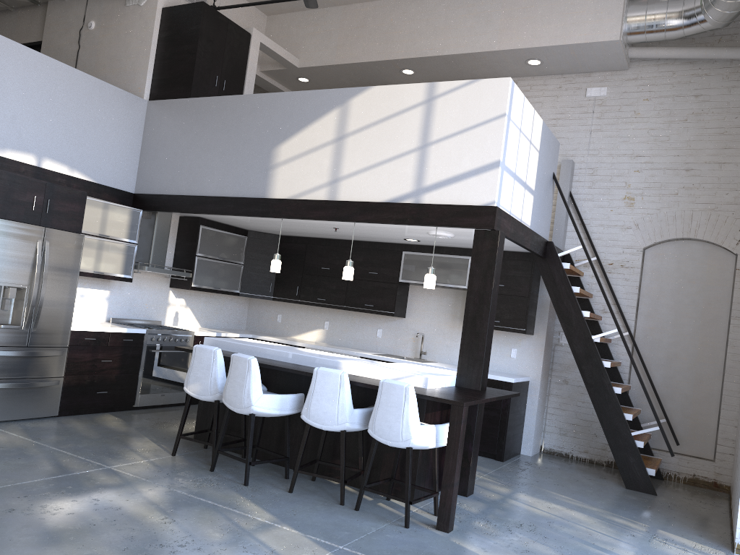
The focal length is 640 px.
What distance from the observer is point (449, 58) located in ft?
25.9

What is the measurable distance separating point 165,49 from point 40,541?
5908mm

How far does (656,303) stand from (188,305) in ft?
18.8

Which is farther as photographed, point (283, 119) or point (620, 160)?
point (620, 160)

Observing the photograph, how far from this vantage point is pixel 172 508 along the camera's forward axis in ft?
13.3

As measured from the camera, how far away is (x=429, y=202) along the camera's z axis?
18.5 feet

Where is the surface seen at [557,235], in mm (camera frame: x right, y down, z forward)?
(2230, -621, 7621)

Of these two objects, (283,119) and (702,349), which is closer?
(283,119)

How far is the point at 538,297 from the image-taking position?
740 cm

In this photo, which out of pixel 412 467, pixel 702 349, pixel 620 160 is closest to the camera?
pixel 412 467

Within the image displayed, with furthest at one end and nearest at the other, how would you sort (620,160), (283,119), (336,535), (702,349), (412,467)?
1. (620,160)
2. (702,349)
3. (283,119)
4. (412,467)
5. (336,535)

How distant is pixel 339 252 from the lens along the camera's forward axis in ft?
27.5

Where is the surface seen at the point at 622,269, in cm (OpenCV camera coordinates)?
(291, -21, 738)

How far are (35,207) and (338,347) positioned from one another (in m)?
3.80

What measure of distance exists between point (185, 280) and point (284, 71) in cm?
337

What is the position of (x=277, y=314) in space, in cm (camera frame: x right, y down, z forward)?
(-132, 39, 917)

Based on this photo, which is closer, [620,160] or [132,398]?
[132,398]

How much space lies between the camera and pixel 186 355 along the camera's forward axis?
7517 millimetres

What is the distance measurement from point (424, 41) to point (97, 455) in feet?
19.6

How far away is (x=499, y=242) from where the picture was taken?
531cm

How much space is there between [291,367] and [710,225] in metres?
4.91

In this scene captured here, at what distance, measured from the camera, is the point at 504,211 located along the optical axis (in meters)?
5.47

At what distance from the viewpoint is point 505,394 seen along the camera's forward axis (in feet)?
17.1
